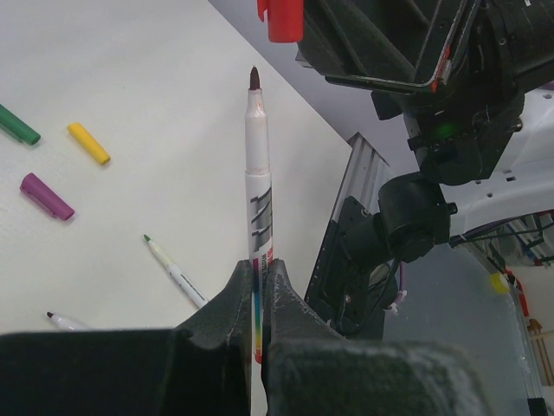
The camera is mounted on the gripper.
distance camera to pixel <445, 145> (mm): 261
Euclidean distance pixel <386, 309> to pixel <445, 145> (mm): 273
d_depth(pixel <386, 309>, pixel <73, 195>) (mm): 186
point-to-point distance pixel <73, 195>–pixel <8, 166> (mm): 47
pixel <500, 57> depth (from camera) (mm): 206
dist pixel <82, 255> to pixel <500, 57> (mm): 321
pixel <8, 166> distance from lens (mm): 252
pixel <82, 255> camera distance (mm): 257
